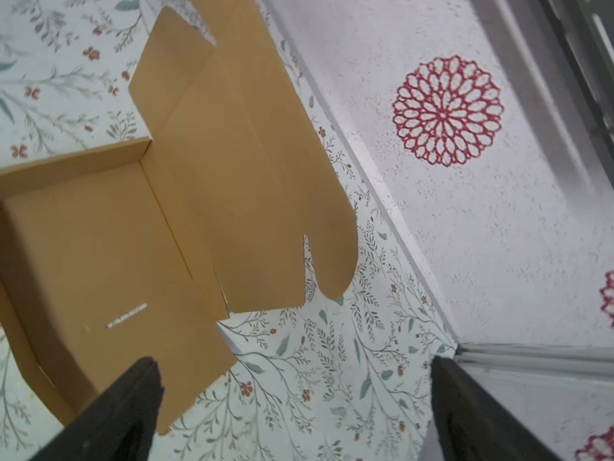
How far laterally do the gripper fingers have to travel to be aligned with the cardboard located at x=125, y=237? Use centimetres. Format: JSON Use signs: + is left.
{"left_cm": 19.2}

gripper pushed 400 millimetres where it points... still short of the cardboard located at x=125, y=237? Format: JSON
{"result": false}

